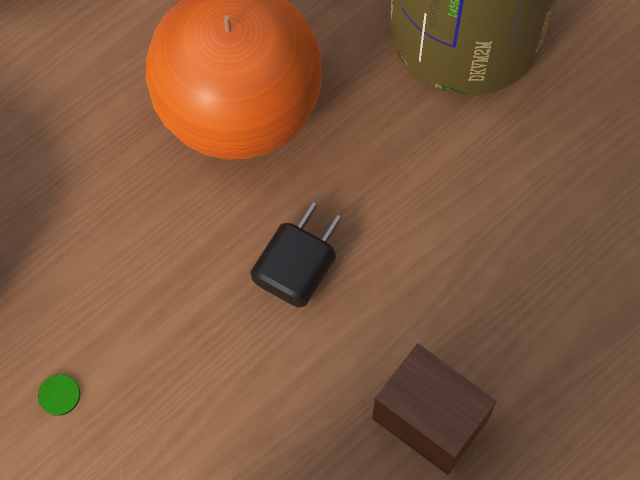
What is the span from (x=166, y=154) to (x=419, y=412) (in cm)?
17.9

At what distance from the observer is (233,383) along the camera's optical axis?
1.940 feet

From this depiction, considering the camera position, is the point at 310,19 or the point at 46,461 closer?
the point at 46,461

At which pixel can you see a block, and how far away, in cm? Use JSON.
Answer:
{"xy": [432, 408], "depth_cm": 55.0}

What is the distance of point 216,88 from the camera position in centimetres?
57.0

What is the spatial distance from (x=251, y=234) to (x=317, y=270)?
41 millimetres

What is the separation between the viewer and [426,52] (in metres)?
0.61

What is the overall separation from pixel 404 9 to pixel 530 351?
0.16 metres

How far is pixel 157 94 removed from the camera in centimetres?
58.8

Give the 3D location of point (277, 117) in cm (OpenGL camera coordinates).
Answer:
(-1.8, 5.3, -58.2)

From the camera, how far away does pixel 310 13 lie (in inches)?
25.96

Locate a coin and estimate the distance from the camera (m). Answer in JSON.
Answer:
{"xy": [59, 394], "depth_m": 0.588}

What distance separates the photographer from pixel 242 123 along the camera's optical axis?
57.7 centimetres

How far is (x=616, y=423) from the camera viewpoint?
58.3cm

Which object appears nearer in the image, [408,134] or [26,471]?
[26,471]

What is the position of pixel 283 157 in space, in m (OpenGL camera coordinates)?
(-0.017, 0.039, -0.631)

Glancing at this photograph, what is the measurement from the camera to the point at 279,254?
596mm

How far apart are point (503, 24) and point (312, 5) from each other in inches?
4.73
